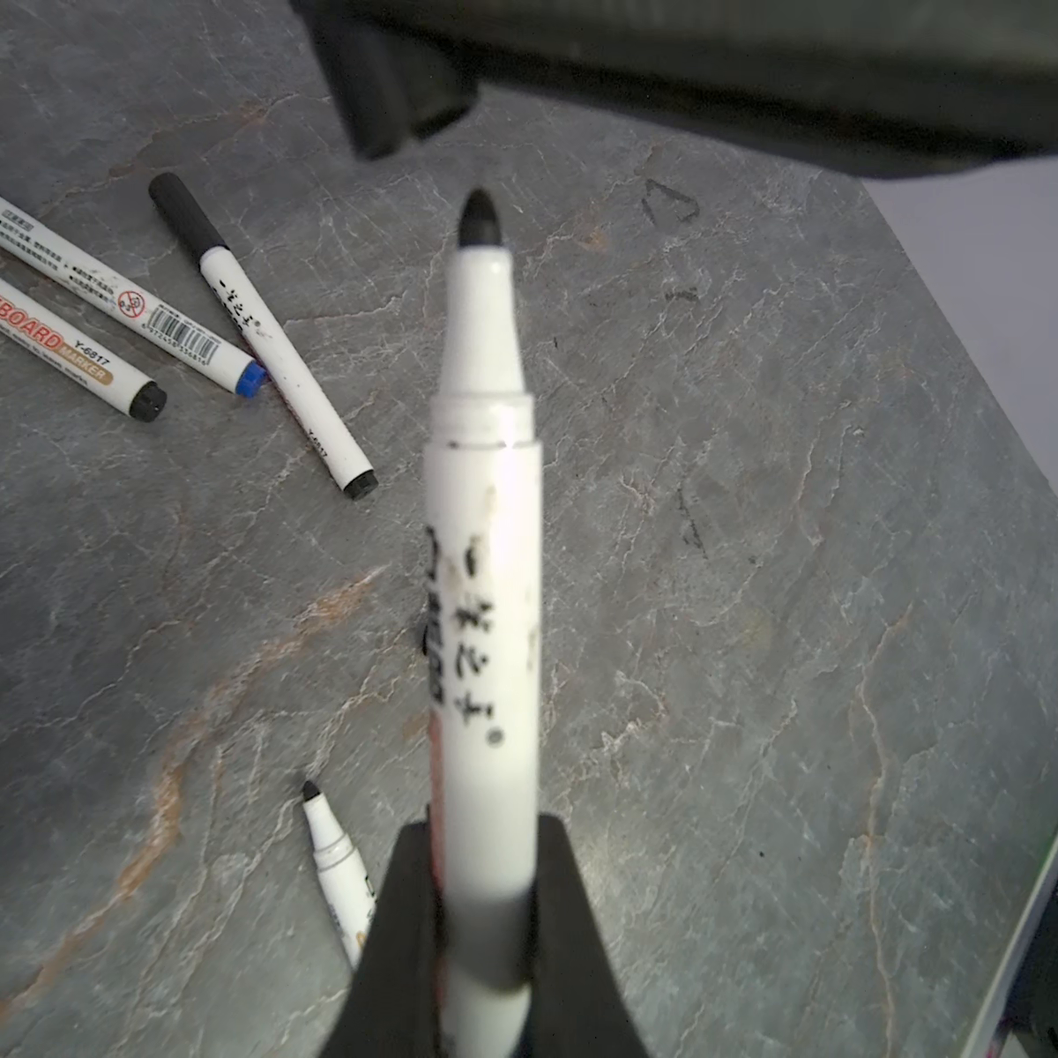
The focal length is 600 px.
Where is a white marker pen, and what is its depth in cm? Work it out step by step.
Location: (324, 428)
Endpoints: (159, 176), (366, 493)
Apparent span = sqrt((366 - 159)^2 + (493 - 176)^2) = 379 px
Physical span: about 13.9 cm
Distance = focal length * physical span / apparent span = 600 * 13.9 / 379 = 22.0 cm
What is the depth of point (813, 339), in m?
0.387
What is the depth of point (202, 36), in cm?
26.8
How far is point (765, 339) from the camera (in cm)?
36.6
